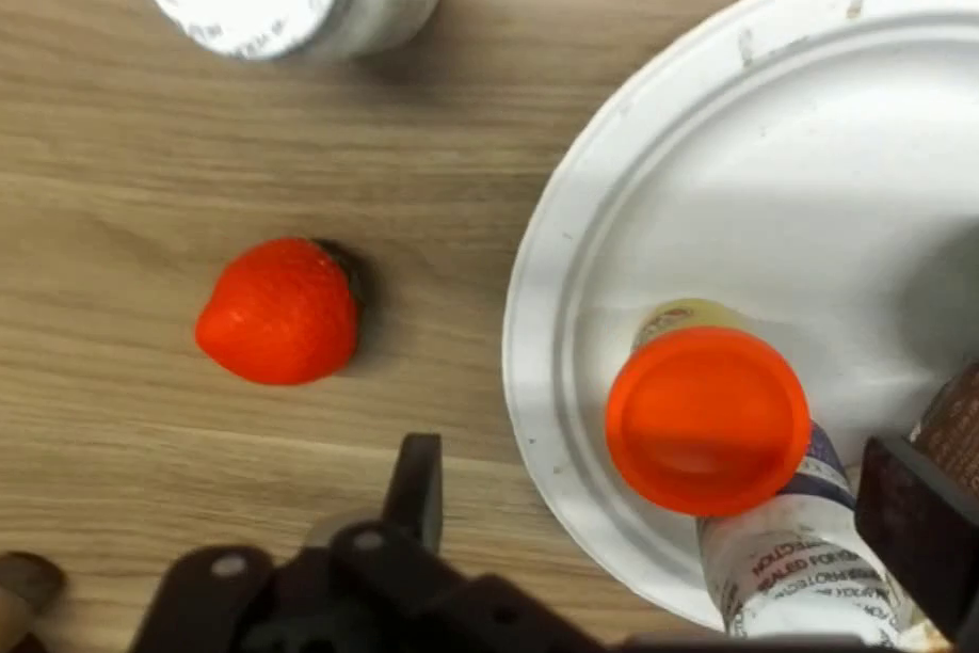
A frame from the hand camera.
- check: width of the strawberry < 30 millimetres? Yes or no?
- No.
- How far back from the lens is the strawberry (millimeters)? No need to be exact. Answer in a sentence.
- The distance from the camera to the strawberry is 217 millimetres.
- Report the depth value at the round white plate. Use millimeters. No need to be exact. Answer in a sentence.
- In this image, the depth of the round white plate is roughly 222 millimetres.
